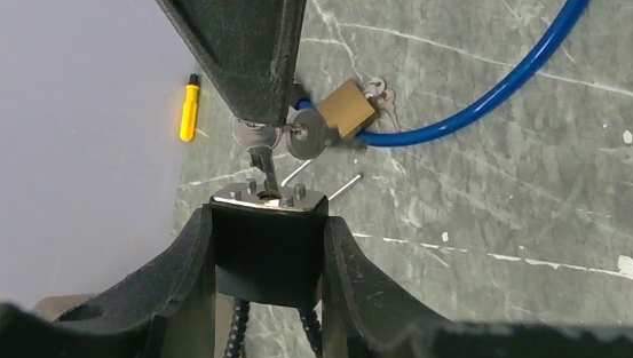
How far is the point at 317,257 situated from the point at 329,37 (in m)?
0.433

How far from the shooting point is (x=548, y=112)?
34.9cm

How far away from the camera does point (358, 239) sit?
1.498ft

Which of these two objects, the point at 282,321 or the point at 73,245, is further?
the point at 73,245

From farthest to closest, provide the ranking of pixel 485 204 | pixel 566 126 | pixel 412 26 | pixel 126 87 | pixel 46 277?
pixel 126 87 > pixel 46 277 > pixel 412 26 > pixel 485 204 > pixel 566 126

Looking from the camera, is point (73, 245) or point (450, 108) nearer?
point (450, 108)

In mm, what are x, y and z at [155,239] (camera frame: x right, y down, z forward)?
(-232, 87, 705)

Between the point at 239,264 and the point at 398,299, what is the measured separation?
0.068 meters

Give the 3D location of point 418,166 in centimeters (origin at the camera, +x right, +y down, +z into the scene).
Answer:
(8.6, -1.1, 42.2)

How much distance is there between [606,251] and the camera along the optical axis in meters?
0.310

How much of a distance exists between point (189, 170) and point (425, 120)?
397 mm

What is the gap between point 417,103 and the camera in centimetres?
43.4

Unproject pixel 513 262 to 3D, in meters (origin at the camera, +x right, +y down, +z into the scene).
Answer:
(0.137, 0.058, 0.350)

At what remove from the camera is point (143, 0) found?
678 mm

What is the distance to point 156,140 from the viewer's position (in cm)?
70.1

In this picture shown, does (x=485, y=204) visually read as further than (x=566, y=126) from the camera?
Yes

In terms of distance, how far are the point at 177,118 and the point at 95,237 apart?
20.4 centimetres

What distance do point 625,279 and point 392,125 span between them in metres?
0.218

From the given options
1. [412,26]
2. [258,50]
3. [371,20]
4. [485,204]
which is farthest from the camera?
[371,20]

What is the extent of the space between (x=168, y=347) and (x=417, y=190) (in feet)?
1.207

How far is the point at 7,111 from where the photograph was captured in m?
0.570

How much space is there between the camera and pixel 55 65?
23.80 inches

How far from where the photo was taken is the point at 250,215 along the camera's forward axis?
138 mm
